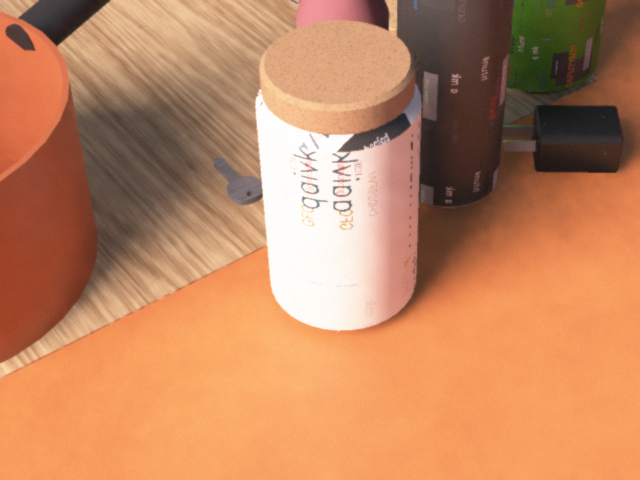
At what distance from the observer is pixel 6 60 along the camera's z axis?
1.936ft

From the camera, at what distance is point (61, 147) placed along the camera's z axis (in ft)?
1.692

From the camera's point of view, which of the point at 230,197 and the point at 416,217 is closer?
the point at 416,217

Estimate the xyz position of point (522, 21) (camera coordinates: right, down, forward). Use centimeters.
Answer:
(10.8, -11.6, 63.6)

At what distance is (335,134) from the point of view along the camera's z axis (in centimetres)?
46.6

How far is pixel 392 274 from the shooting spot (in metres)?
0.525

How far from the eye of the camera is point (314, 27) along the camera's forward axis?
1.632ft

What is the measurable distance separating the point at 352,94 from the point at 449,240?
0.146 m

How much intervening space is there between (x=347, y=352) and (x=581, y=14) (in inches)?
9.15

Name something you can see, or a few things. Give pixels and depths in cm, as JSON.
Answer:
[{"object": "plug", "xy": [570, 138], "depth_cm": 60.5}]

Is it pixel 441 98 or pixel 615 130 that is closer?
pixel 441 98

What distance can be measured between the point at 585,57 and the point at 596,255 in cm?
13.5

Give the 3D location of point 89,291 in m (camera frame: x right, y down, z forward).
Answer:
(-0.109, 0.024, 0.568)

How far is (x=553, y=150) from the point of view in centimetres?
60.9

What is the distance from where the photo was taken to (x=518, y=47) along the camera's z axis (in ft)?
2.123

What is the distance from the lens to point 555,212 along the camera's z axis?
1.967 feet

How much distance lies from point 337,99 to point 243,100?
0.731ft

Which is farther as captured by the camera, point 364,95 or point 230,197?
point 230,197
